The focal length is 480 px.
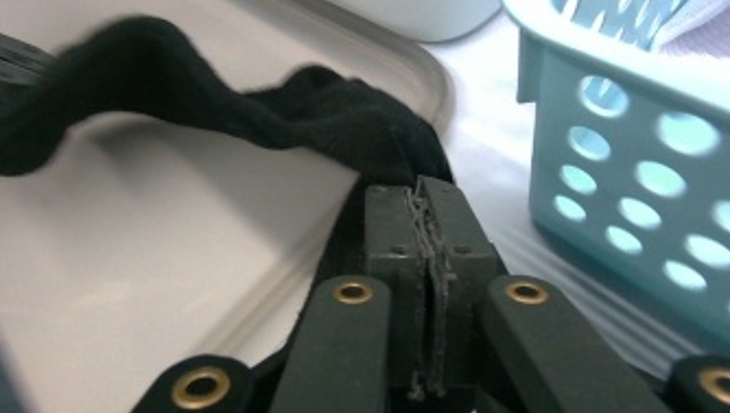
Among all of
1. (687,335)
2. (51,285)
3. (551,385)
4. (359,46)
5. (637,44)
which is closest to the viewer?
(551,385)

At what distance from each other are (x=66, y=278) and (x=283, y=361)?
0.487 ft

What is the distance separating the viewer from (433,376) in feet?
0.264

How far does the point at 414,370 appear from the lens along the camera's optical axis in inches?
3.17

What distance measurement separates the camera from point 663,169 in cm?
9.0

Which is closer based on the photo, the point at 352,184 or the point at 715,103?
the point at 715,103

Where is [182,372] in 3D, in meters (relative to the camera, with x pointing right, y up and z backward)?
(-0.022, -0.020, -0.059)

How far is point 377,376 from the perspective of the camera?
5.6 centimetres

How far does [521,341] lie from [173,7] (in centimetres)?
24.9

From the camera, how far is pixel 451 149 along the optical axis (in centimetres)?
16.8

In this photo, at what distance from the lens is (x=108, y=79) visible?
16.1 cm

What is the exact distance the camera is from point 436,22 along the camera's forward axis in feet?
0.591

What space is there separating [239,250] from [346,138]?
0.056 m

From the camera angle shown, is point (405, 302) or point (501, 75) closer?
point (405, 302)

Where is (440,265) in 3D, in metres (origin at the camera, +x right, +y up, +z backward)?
(0.013, -0.010, -0.081)

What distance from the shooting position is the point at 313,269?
155 millimetres

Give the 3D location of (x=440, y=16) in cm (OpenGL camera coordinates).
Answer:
(2.9, 7.2, -17.7)

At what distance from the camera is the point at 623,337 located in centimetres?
12.8

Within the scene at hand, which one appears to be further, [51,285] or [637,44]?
[51,285]

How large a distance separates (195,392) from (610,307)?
116 millimetres

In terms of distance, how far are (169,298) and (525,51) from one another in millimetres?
136

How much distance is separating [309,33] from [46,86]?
0.350ft

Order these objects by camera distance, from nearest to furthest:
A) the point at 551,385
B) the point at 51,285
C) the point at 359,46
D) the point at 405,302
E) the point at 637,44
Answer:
the point at 551,385
the point at 405,302
the point at 637,44
the point at 51,285
the point at 359,46
